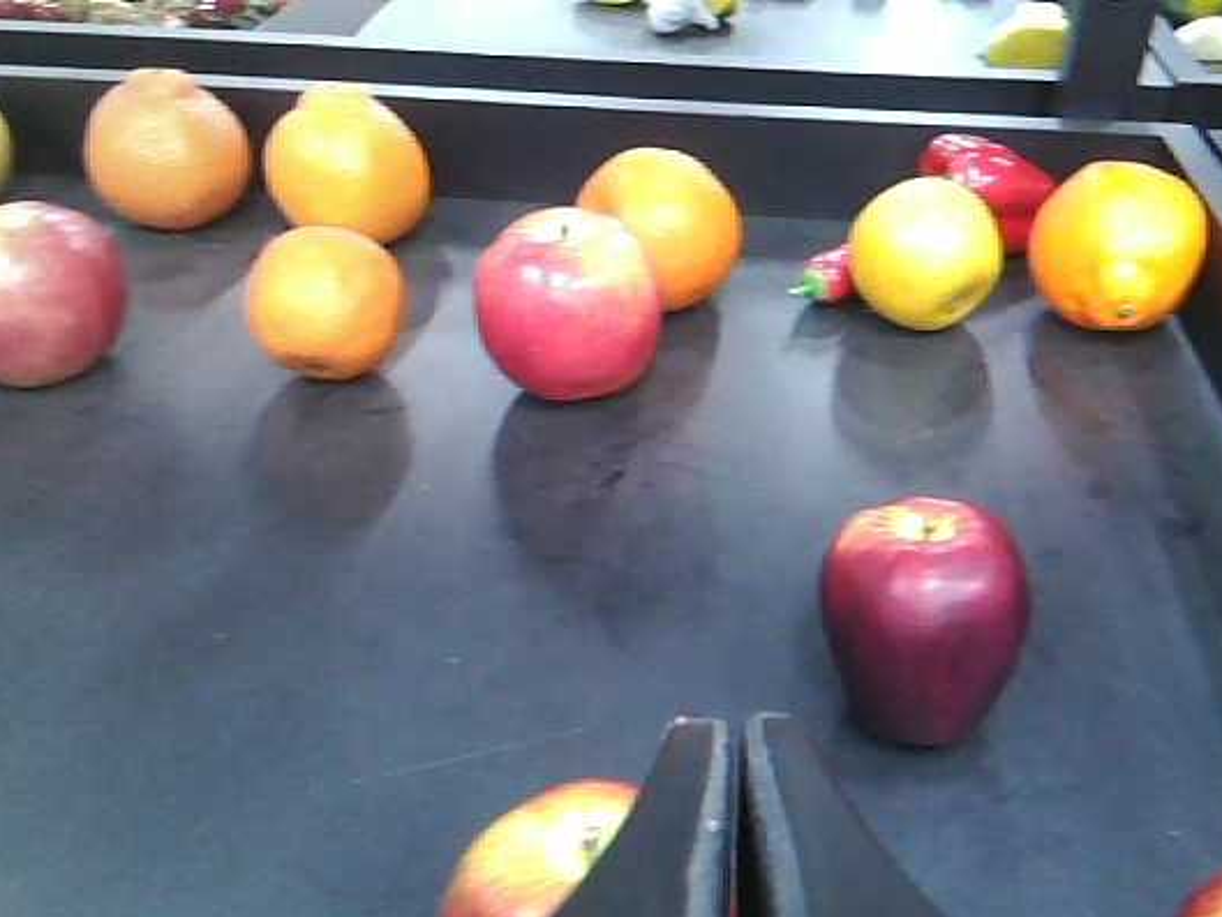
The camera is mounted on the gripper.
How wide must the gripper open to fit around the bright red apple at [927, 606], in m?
0.070 metres

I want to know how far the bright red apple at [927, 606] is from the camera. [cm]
Somewhere near 37.7 centimetres.

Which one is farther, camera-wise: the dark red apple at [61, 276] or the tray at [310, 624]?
the dark red apple

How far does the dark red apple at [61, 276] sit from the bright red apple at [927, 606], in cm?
Around 47.3 centimetres.

